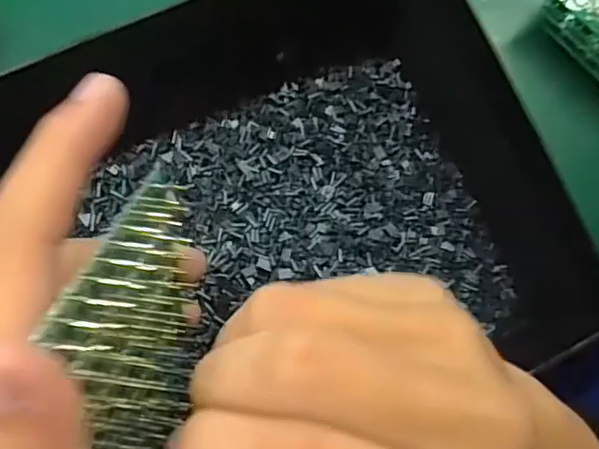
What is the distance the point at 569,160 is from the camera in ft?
1.152

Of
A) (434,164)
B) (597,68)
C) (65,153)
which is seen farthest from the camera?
(597,68)

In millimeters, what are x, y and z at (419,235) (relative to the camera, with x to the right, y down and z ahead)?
(56, 7, 271)

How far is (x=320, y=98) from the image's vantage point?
27.7 centimetres

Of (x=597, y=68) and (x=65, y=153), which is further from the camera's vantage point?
(x=597, y=68)

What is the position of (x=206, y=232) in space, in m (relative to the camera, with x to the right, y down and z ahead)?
(-0.039, 0.005, 0.241)

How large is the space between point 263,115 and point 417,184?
0.078m

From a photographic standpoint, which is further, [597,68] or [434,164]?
[597,68]

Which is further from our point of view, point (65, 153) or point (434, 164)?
point (434, 164)

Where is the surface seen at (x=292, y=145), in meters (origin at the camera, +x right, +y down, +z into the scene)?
(-0.003, -0.034, 0.267)

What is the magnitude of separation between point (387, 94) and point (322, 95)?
3.2 centimetres

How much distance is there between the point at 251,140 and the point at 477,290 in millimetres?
128

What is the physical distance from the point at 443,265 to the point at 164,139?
13.9 centimetres

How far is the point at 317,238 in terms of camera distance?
25.2 cm

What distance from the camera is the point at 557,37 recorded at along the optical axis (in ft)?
1.135

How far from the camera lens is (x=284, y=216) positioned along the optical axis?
0.828ft

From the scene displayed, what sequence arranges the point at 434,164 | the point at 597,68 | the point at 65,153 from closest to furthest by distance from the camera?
the point at 65,153, the point at 434,164, the point at 597,68

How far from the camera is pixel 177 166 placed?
0.253 metres

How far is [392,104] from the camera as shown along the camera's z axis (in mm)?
286

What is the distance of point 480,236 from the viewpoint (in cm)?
27.9

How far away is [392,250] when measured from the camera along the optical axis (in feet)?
0.865

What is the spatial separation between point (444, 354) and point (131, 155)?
17.7 cm

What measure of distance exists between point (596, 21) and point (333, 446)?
0.314 metres
